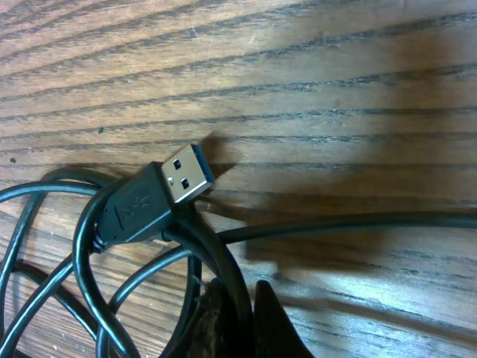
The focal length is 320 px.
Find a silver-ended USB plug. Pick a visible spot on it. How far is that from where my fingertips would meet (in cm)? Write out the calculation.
Where the fingertips would meet: pixel (249, 295), depth ~ 9.5 cm
Silver-ended USB plug: pixel (186, 170), depth ~ 8.6 cm
Forward = object depth - fingertip depth = 8.6 - 9.5 = -0.9 cm
Right of the fingertips ~ -1.7 cm
Down from the fingertips ~ -3.7 cm
Total distance = sqrt(forward**2 + right**2 + down**2) = sqrt((-0.9)**2 + (-1.7)**2 + (-3.7)**2) = 4.2 cm
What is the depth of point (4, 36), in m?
0.116
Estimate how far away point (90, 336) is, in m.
0.156
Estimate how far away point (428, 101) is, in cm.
7.5
